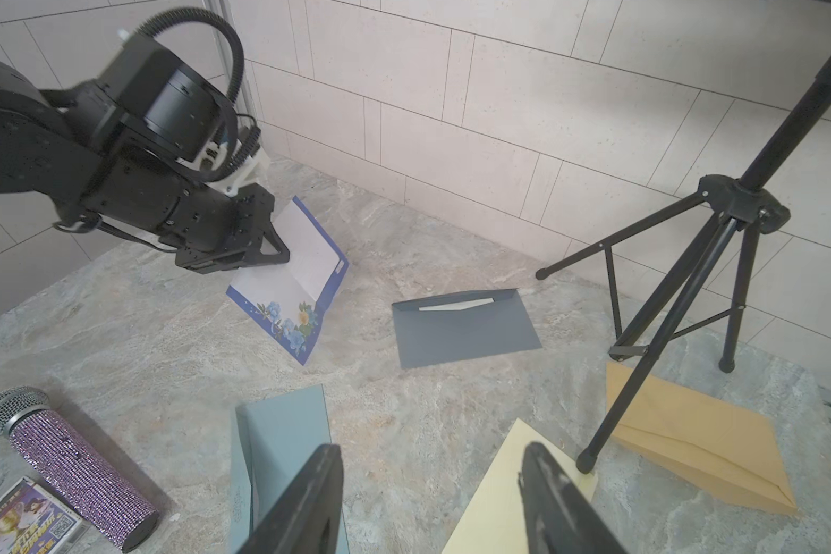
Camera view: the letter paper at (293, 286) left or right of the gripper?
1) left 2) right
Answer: 1
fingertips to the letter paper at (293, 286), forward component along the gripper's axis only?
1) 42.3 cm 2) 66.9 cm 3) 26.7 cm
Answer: 3
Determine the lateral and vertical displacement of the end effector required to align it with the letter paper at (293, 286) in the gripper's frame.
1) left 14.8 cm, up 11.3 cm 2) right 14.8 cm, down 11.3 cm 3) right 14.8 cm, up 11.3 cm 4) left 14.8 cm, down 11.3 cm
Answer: 4
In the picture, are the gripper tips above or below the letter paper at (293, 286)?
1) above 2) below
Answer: 2
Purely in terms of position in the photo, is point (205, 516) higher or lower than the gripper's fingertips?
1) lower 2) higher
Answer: 1
